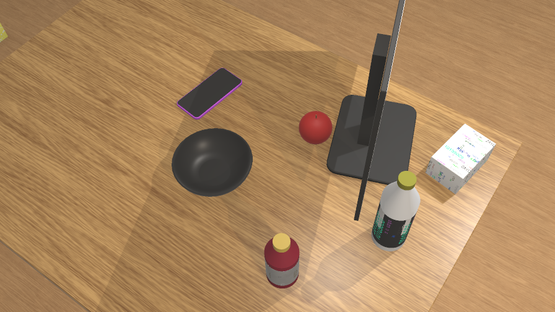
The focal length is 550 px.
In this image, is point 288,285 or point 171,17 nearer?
point 288,285

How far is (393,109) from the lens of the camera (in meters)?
1.240

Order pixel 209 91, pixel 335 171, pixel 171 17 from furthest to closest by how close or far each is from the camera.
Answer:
pixel 171 17, pixel 209 91, pixel 335 171

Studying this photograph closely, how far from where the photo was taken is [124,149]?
120.4 centimetres

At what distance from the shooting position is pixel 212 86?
129.2cm

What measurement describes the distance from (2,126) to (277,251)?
0.740 metres

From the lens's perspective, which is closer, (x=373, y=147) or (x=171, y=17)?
(x=373, y=147)

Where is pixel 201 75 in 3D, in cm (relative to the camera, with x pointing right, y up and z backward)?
(-18.3, 19.5, -132.4)

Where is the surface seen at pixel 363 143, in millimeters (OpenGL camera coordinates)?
(186, 26, -1183)

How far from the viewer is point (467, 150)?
3.648 ft

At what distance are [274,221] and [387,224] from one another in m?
0.235

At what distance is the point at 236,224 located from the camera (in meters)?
1.095

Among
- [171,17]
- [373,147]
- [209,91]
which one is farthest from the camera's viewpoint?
[171,17]

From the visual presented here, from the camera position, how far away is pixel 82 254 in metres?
1.065

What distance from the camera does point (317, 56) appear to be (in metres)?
1.353

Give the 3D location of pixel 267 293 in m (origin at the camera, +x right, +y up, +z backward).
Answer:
(-0.019, -0.253, -1.014)

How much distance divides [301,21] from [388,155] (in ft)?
4.507

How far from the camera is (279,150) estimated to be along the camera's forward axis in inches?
47.06

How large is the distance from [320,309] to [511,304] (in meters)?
0.950

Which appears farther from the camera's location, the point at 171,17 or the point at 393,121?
the point at 171,17

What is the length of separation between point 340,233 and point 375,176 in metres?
0.148

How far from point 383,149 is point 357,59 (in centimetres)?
116.2

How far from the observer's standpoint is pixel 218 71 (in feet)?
4.326
